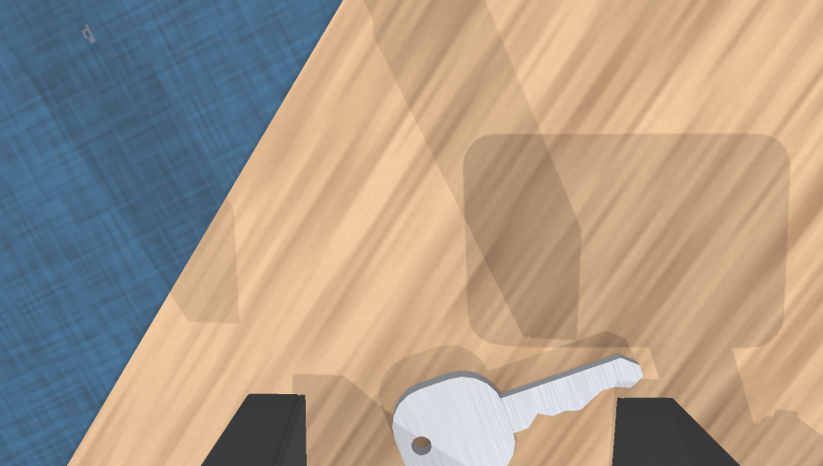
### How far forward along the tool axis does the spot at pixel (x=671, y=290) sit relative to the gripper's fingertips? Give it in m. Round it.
0.02 meters

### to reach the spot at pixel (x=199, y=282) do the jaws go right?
No

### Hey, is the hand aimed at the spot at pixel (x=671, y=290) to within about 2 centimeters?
No

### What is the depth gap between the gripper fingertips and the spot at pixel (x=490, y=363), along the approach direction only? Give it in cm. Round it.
2 centimeters

